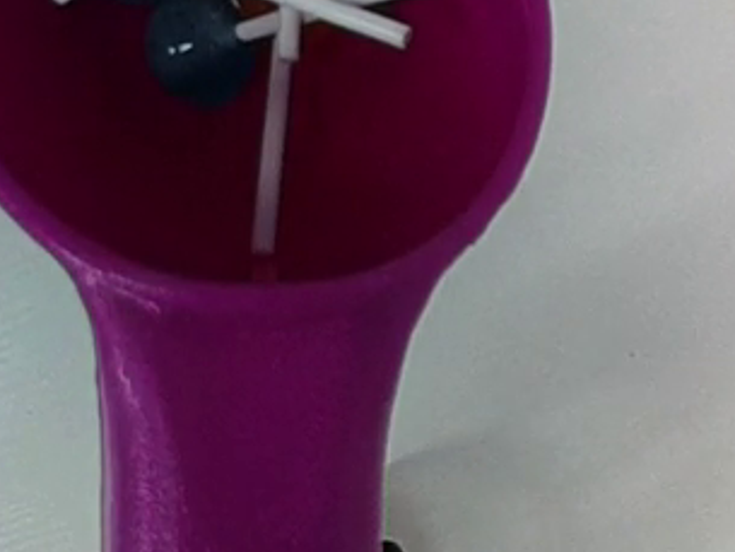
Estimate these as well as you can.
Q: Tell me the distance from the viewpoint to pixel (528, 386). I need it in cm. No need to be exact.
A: approx. 31 centimetres
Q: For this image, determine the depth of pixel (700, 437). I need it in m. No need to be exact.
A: approx. 0.34 metres
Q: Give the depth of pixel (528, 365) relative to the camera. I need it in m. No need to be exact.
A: approx. 0.31 metres
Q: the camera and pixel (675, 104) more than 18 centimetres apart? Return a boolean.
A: true
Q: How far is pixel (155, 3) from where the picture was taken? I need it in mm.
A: approx. 94 millimetres
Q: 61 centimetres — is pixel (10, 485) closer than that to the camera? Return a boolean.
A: true
